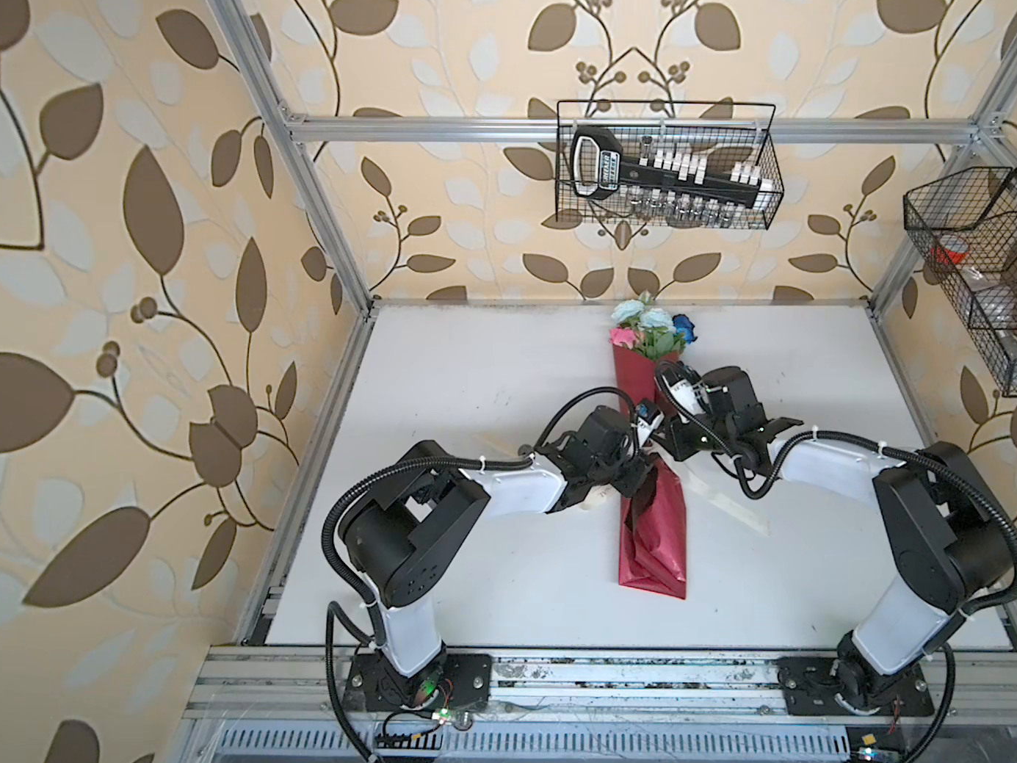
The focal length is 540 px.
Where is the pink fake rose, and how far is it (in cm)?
(623, 337), 109.2 cm
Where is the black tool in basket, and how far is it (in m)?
(600, 170), 0.879 m
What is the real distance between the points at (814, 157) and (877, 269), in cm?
34.6
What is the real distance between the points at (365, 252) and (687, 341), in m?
0.719
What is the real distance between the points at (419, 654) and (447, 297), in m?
0.812
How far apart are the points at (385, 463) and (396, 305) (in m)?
0.417
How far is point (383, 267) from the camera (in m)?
1.203
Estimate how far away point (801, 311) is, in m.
1.223
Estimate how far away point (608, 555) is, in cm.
86.7
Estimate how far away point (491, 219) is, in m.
1.090
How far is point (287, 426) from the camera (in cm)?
97.8
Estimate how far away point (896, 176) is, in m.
1.021
